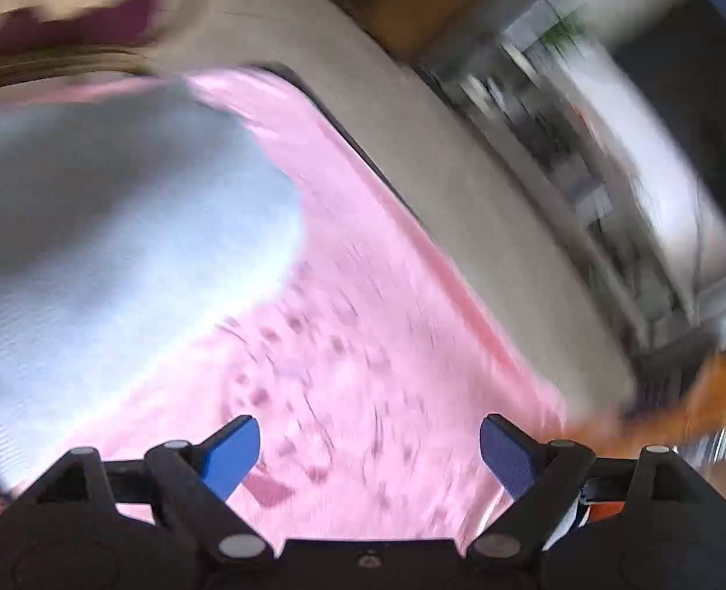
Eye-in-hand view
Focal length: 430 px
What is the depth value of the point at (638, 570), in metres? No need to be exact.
0.04

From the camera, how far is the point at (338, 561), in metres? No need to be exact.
0.05

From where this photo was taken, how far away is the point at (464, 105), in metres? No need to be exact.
2.10

